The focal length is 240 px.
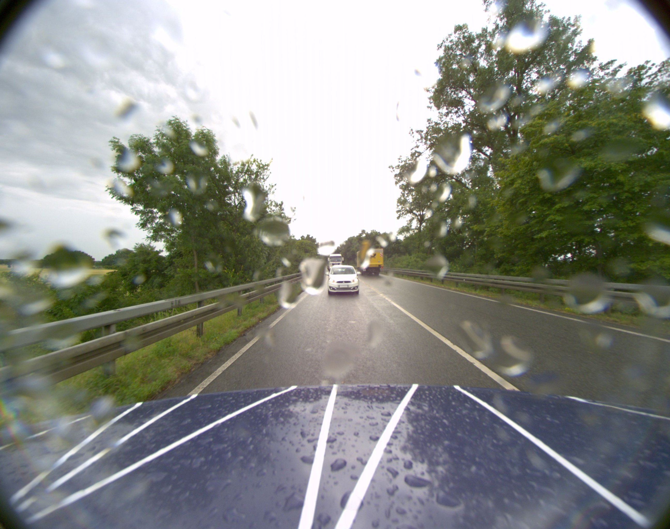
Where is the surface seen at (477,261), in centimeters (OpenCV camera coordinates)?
(1072, -46, 1783)

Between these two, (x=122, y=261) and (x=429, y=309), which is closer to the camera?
(x=429, y=309)

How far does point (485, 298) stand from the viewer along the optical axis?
10235mm

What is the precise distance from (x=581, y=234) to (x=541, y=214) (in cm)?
215

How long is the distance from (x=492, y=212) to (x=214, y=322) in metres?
17.7

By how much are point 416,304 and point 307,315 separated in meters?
4.34

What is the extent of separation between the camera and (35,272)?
1014cm

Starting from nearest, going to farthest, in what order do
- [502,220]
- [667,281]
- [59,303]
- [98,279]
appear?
[667,281]
[59,303]
[502,220]
[98,279]

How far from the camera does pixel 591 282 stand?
8935 mm

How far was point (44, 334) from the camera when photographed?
8.42m

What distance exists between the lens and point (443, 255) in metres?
21.7

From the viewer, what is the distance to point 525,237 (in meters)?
12.6

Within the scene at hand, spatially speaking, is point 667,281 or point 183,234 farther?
point 183,234

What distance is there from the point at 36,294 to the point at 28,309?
661 mm

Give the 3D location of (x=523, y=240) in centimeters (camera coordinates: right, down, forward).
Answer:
(938, -133, 1179)

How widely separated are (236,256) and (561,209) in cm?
1506

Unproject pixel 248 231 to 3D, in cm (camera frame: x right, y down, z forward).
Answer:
(-591, -236, 1579)

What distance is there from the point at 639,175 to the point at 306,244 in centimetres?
6528

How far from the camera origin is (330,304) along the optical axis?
9.62m

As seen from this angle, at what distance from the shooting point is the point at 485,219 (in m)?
16.2

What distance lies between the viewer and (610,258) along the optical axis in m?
10.5

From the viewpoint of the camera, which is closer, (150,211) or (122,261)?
(150,211)

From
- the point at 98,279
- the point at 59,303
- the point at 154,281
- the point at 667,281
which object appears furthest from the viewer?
the point at 154,281
